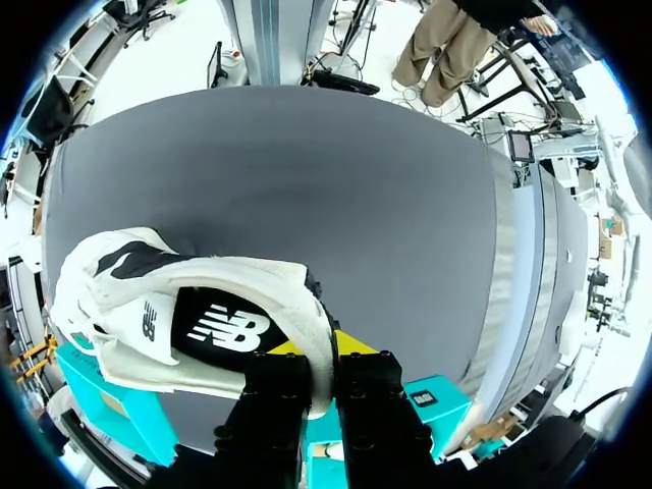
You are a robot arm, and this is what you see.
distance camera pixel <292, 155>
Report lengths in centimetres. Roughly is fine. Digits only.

36

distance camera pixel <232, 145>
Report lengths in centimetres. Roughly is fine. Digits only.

34

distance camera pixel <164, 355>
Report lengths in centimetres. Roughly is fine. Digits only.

8

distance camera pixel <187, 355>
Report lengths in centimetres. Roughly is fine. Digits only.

10

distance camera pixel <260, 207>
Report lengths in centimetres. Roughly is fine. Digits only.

36

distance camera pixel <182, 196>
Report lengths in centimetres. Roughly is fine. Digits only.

34

